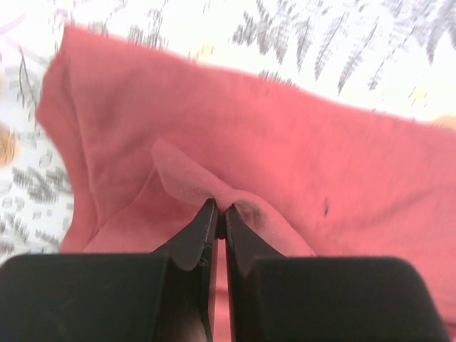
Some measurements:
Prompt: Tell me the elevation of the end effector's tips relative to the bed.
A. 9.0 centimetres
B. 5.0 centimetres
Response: B

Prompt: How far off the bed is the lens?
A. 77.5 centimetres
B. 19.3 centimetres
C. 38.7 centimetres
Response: B

